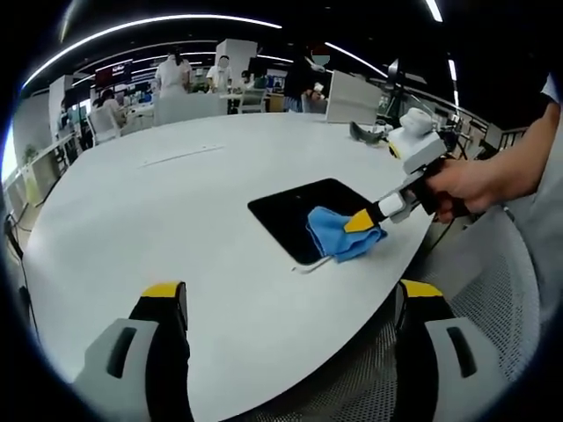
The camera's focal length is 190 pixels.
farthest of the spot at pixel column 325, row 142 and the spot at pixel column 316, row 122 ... spot at pixel column 316, row 122
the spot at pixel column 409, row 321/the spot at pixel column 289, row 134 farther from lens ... spot at pixel column 289, row 134
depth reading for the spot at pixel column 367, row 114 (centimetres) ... 132.7
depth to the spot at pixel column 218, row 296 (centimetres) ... 19.5
